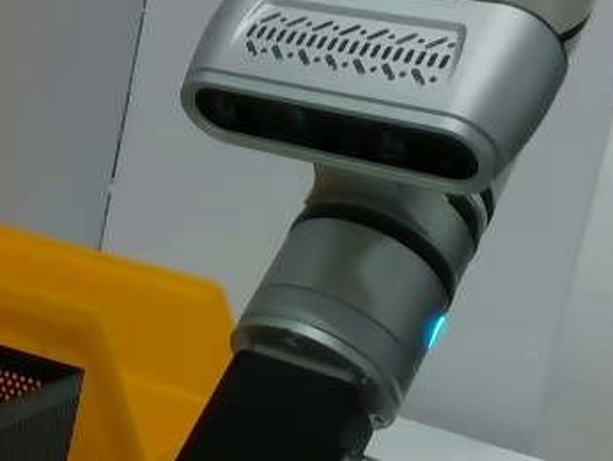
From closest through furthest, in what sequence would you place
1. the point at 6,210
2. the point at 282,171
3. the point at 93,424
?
the point at 93,424, the point at 6,210, the point at 282,171

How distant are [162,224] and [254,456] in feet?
2.24

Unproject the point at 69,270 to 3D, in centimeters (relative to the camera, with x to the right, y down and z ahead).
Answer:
(-12.7, 2.1, 57.3)

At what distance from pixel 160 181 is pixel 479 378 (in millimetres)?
319

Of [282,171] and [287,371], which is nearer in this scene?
[287,371]

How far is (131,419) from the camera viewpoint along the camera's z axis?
1.407 ft

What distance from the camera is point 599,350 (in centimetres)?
261.2

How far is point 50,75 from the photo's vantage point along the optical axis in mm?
819

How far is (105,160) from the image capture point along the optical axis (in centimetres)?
92.8

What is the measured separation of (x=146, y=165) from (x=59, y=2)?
0.18 metres

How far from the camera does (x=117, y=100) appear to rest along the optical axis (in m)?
0.93

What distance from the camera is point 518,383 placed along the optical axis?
868 mm

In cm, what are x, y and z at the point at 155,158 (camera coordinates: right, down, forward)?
(-13.3, -6.3, 94.3)

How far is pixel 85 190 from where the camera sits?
909 millimetres

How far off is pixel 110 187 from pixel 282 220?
161 mm

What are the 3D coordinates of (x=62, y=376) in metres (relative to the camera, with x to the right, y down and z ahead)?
(-0.086, 0.052, 0.376)

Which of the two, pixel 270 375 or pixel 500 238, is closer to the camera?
pixel 270 375

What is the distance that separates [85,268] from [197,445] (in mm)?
312

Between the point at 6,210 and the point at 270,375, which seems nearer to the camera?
the point at 270,375

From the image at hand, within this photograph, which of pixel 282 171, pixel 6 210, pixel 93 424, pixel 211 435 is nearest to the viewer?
pixel 211 435

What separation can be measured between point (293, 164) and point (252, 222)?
0.06m

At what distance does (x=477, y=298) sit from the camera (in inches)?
34.44

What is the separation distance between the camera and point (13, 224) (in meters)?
0.81
